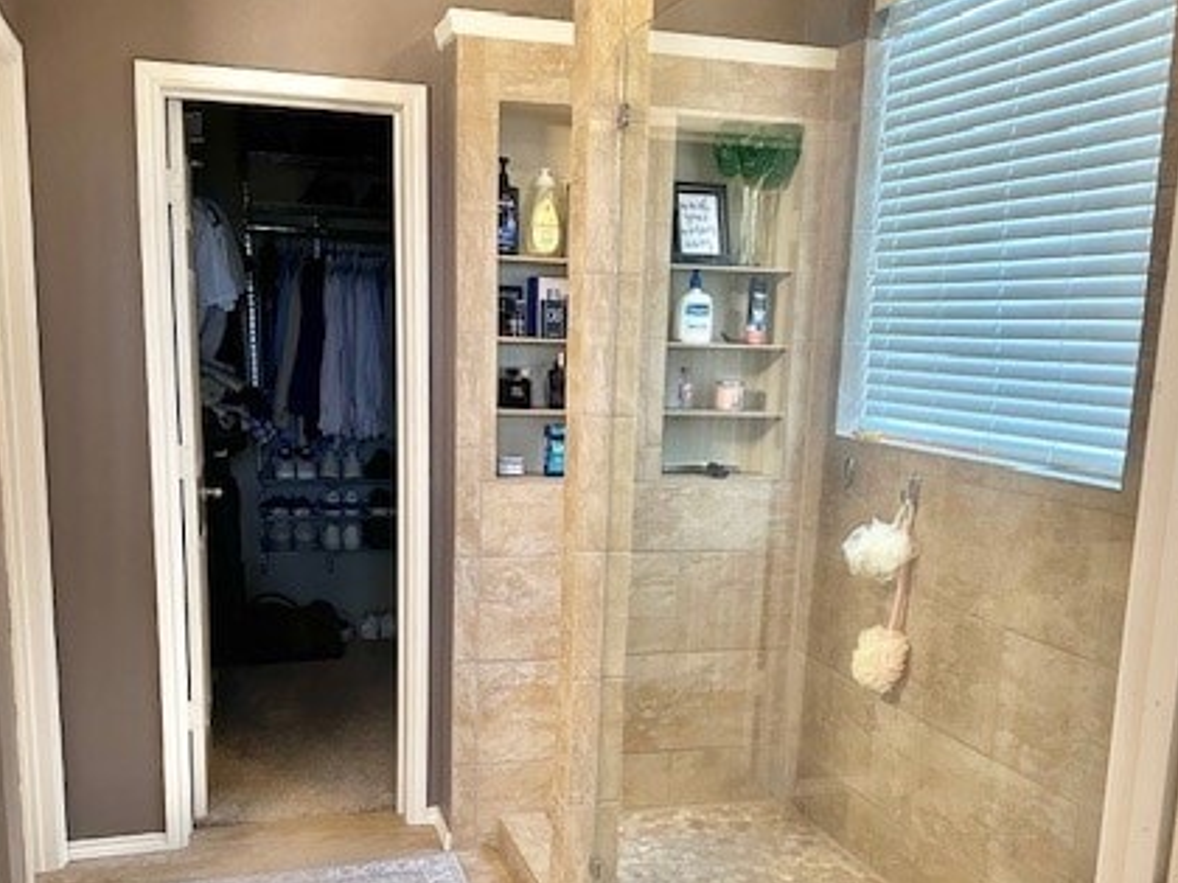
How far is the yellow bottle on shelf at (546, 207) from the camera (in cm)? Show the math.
Edge pixels: (548, 168), (542, 259)
Physical size ≈ 25.2 cm
Size in the image = sqrt((548 - 542)^2 + (259 - 168)^2) = 91 px
Focal length ≈ 1200 px
Distance = focal length * physical size / size in the image = 1200 * 25.2 / 91 = 332.3 cm
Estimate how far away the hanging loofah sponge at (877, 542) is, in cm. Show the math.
Edge pixels: (879, 518), (879, 584)
Physical size ≈ 16.7 cm
Size in the image = 584 - 518 = 66 px
Distance = focal length * physical size / size in the image = 1200 * 16.7 / 66 = 303.6 cm
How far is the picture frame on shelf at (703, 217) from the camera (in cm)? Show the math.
Edge pixels: (700, 182), (700, 263)
Physical size ≈ 21.7 cm
Size in the image = 263 - 182 = 81 px
Distance = focal length * physical size / size in the image = 1200 * 21.7 / 81 = 321.5 cm
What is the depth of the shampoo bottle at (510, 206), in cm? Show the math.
Edge pixels: (508, 159), (507, 255)
Physical size ≈ 26.4 cm
Size in the image = sqrt((508 - 507)^2 + (255 - 159)^2) = 96 px
Distance = focal length * physical size / size in the image = 1200 * 26.4 / 96 = 330.0 cm
